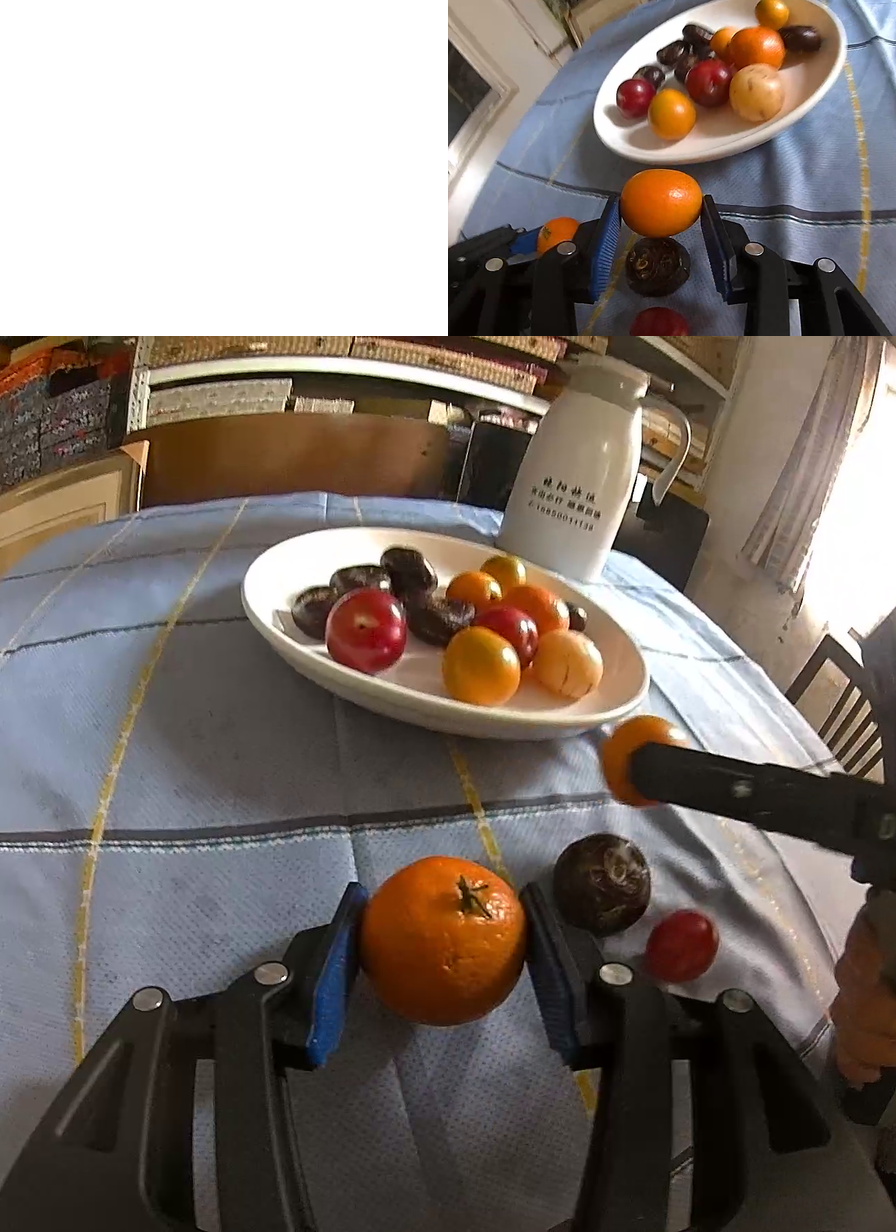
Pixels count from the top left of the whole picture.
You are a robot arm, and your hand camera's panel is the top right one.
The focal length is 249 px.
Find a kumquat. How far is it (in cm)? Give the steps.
Pixel: (661, 202)
Endpoints: (619, 203), (701, 203)
Size in pixels = 701 − 619 = 82 px
Actual size ≈ 3.8 cm
Depth = focal length × actual size / size in pixels = 249 × 3.8 / 82 = 11.5 cm
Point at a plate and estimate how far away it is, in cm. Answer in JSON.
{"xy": [616, 139], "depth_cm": 21.4}
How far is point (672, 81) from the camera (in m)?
0.269
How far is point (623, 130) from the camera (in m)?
0.236
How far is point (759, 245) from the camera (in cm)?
7.5
